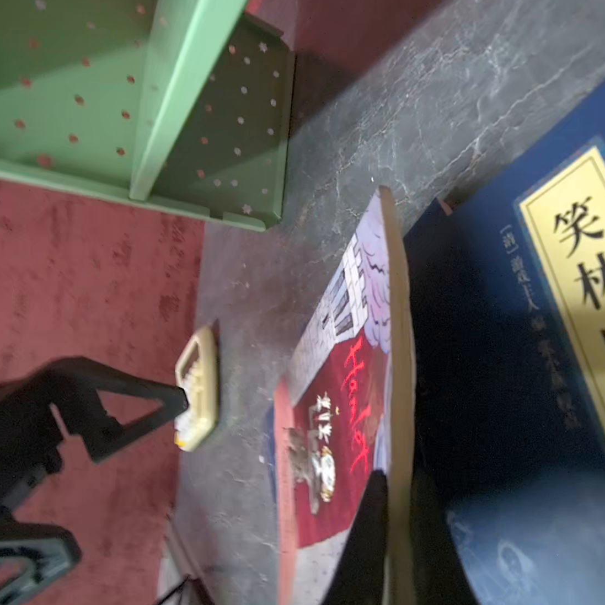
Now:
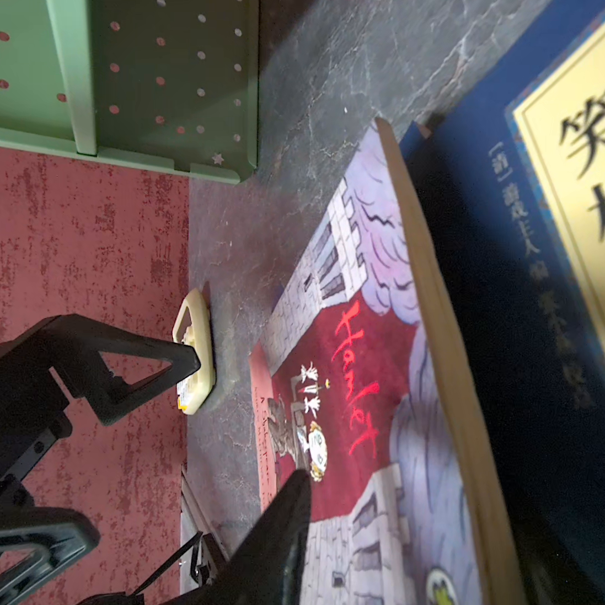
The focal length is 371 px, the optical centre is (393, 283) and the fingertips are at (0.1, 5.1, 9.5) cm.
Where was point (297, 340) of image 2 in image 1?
[315, 373]
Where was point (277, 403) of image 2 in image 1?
[296, 432]
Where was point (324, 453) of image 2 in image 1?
[333, 475]
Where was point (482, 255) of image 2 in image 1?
[494, 308]
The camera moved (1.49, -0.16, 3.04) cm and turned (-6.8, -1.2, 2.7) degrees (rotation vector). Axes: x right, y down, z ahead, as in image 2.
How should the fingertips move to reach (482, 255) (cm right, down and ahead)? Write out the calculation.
Same point in image 1: (494, 308)
Lens distortion: small
Corrected for the turn = (494, 308) rotated by (6.8, 1.2, -2.7) degrees = (502, 259)
Shift in x = 502 - 482 = 20 px
Pixels from centre = 502 - 393 = 109 px
Depth = (focal length × move right - pixels from centre × move ahead) / shift = (371 × 1.49 - 109 × 3.04) / 20 = (552.79 - 331.36) / 20 = 221.43 / 20 = 11.1 cm
Right of the camera = (x - centre x) × depth / focal length = (482 - 393) × 11.1 / 371 = 2.7 cm
Down from the camera = (y - centre y) × depth / focal length = (255 - 283) × 11.1 / 371 = -0.8 cm
Offset = (right, down, depth) - fingertips = (2.7, -0.8, 11.1) - (0.1, 5.1, 9.5) = (2.6, -5.9, 1.6) cm
Would the fingertips close on that exact spot? no
